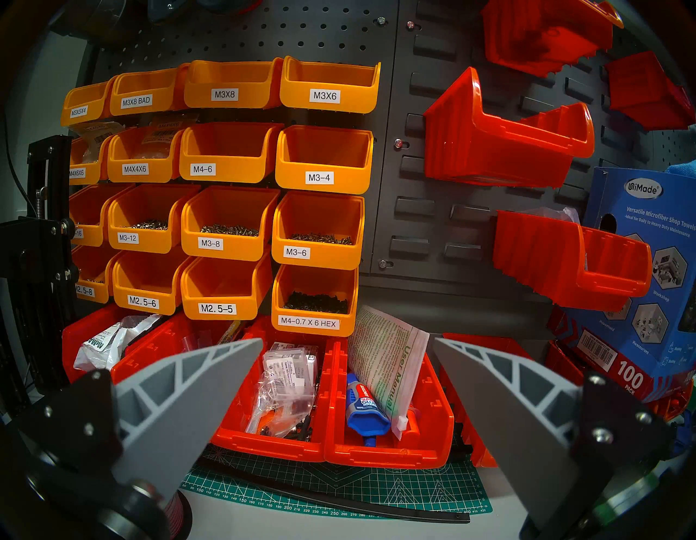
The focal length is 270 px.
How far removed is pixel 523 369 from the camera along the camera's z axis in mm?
71

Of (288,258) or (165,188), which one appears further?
(165,188)

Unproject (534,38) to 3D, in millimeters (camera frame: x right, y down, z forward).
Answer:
(182, -226, 194)

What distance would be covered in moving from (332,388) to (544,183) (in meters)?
0.242

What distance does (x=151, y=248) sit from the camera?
10.56 inches

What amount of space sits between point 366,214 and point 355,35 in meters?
0.220

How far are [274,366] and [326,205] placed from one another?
19.3 centimetres

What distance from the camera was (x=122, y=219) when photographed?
278mm

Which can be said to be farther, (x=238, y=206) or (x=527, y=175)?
(x=238, y=206)

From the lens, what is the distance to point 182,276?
282mm

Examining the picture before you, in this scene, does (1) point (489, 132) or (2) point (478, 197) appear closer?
(1) point (489, 132)

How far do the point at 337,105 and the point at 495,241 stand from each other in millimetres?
249

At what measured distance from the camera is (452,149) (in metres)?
0.220

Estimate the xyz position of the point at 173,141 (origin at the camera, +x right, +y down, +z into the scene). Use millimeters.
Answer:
(-178, -133, 243)

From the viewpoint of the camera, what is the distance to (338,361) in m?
0.261

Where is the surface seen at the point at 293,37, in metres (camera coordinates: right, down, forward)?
(-0.066, -0.286, 0.281)

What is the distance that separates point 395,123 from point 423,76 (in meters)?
0.067

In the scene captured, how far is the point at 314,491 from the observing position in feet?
0.857

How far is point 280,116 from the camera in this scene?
309mm

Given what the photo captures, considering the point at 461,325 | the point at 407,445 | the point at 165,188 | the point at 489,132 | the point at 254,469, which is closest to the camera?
the point at 489,132

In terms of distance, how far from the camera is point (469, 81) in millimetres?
164

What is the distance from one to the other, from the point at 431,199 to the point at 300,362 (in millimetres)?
250

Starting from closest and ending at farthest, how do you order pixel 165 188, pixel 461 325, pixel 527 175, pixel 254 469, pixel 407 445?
pixel 527 175, pixel 407 445, pixel 254 469, pixel 165 188, pixel 461 325
